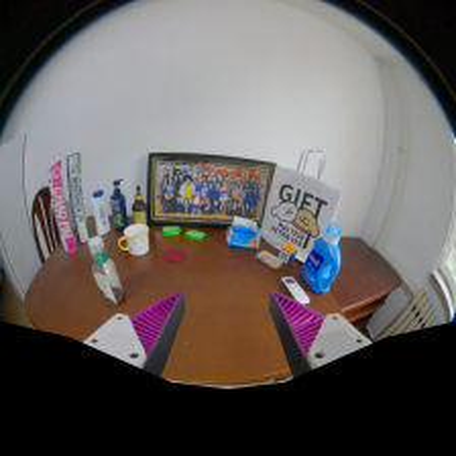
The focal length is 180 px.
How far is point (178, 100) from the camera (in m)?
0.640
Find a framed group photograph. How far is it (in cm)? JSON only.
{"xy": [208, 190], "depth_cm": 81.2}
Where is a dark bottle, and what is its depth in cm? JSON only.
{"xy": [117, 204], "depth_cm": 65.2}
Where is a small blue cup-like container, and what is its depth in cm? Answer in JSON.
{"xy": [243, 235], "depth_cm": 73.6}
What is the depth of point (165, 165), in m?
0.745
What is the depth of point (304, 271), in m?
0.608
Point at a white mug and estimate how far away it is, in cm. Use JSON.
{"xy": [135, 239], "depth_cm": 55.8}
